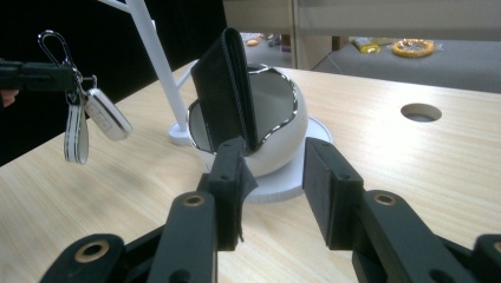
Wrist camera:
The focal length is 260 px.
(1) To have a horizontal scan of the image reach the black wallet only after the key fob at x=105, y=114, should it begin at the right or left edge?
Solution: Left.
(2) If the arm picks up the key fob and sets it down on the black wallet, is its sideways motion in the image leftward?
Solution: No.
